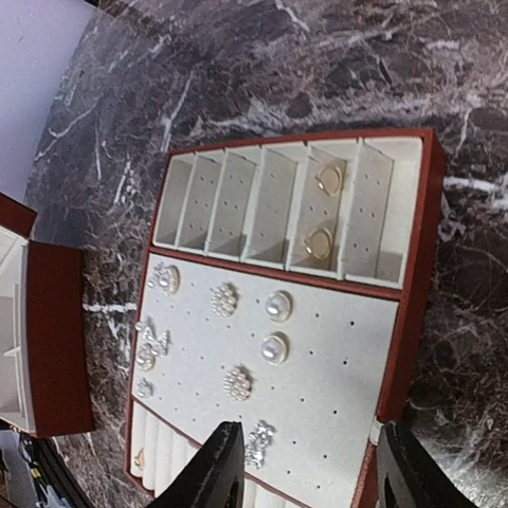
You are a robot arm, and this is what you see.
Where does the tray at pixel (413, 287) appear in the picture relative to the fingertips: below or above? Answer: Above
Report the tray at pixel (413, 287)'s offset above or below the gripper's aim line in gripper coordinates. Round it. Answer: Up 1 inch
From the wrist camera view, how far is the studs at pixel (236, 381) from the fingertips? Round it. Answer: About 2 inches
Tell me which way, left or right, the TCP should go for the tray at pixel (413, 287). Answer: Right
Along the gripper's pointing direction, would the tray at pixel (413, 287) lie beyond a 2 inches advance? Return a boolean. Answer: False
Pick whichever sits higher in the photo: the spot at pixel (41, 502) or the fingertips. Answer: The fingertips
